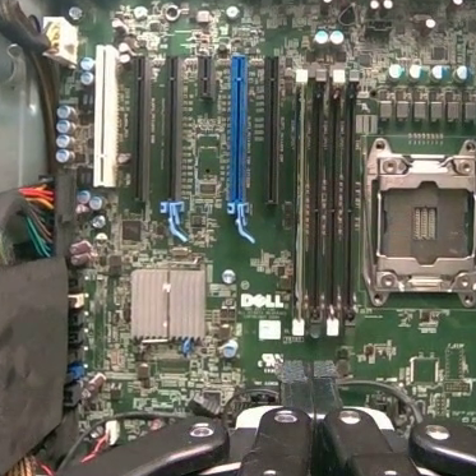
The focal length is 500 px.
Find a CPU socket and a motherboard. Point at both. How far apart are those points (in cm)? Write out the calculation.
CPU socket: at (420, 208), depth ≈ 31.0 cm
Motherboard: at (324, 174), depth ≈ 31.2 cm
Offset across the image ≈ 6.3 cm
Depth offset = 31.2 - 31.0 = 0.2 cm
Straight-line distance = √(offset across the image² + depth offset²) = √(6.3² + 0.2²) = 6.3 cm
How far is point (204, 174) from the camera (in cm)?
31.6
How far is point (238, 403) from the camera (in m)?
0.31
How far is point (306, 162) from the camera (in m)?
0.31
